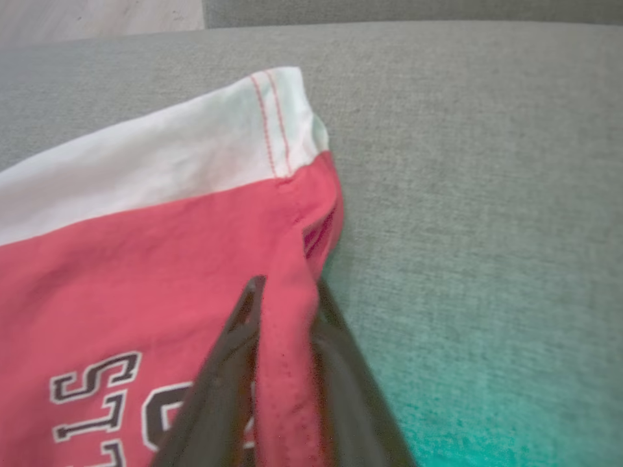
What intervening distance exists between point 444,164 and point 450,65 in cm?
4.8

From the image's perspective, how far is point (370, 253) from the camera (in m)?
0.099

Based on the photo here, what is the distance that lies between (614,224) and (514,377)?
53mm

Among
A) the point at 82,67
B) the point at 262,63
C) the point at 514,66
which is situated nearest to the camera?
the point at 514,66

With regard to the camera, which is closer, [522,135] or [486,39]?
[522,135]

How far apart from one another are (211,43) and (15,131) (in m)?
0.118

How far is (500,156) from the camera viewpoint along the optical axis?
0.356 ft

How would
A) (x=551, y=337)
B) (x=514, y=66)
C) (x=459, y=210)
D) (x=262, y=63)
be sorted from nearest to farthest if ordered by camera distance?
(x=551, y=337)
(x=459, y=210)
(x=514, y=66)
(x=262, y=63)

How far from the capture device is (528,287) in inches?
3.46

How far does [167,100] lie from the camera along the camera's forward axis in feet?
0.488

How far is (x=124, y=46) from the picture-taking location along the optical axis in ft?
0.597

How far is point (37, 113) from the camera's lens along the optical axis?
16.6cm

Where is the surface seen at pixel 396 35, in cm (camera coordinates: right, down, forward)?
(3.6, -8.3, 14.4)

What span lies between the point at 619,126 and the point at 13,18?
1565mm

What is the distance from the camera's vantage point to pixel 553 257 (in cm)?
9.1

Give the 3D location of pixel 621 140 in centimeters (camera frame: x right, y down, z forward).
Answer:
(9.6, -2.9, 10.6)

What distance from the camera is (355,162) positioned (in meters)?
0.115

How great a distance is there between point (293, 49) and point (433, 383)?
0.479 feet

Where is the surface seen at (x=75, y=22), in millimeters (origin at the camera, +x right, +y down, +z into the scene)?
(-685, -619, 892)

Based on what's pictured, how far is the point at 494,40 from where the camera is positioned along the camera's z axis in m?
0.134

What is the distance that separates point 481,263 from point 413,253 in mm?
18

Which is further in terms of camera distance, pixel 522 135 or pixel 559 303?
pixel 522 135
